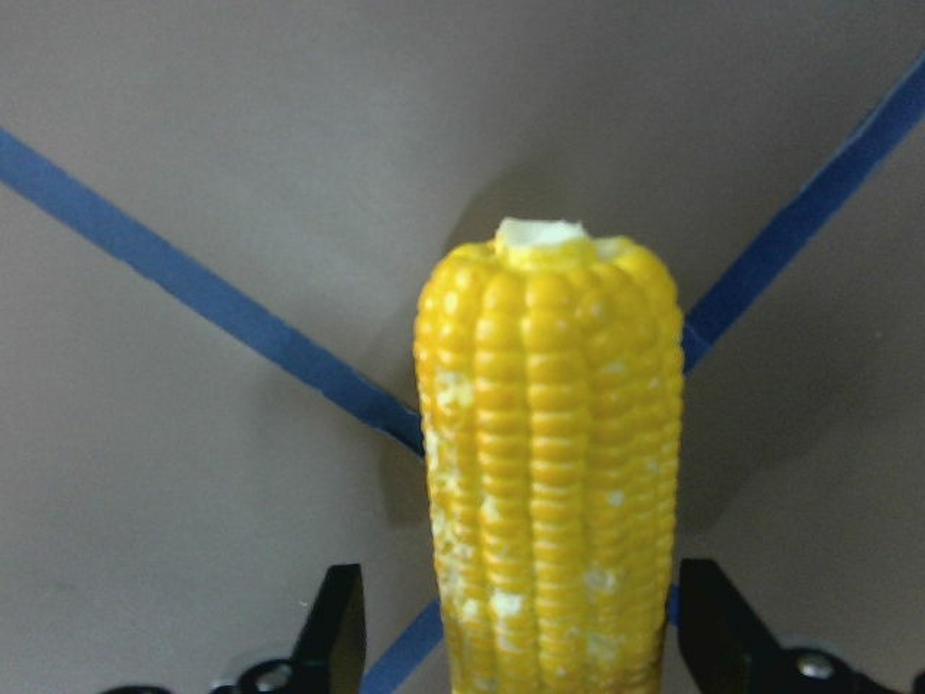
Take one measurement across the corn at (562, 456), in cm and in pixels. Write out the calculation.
Physical size ≈ 4.4 cm
Edges: (427, 456), (677, 456)
Size in pixels = 677 − 427 = 250 px
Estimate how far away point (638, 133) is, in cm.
14.0
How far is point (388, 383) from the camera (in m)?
0.158
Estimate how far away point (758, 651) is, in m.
0.107
